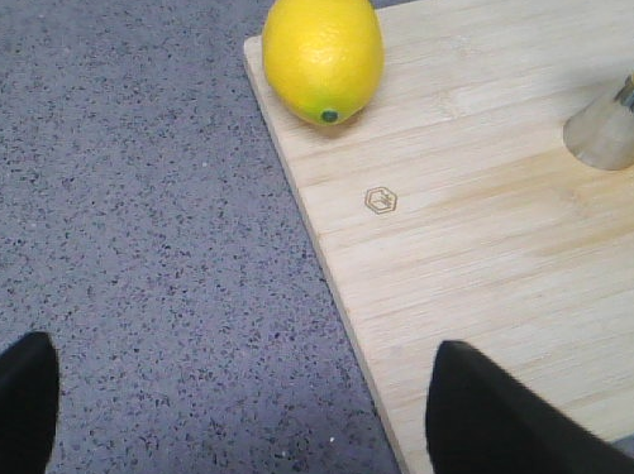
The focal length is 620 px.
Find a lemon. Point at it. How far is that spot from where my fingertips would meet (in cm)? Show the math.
Where the fingertips would meet: pixel (246, 379), depth: about 11.6 cm
Lemon: pixel (322, 38), depth: about 31.1 cm
Forward = object depth - fingertip depth = 31.1 - 11.6 = 19.5 cm
Right of the fingertips: about 3.7 cm
Down from the fingertips: about -11.5 cm
Distance = sqrt(forward^2 + right^2 + down^2) = sqrt(19.5^2 + 3.7^2 + (-11.5)^2) = 22.9 cm
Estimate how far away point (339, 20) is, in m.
0.31
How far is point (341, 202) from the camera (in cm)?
32.9
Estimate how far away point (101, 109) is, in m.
0.39
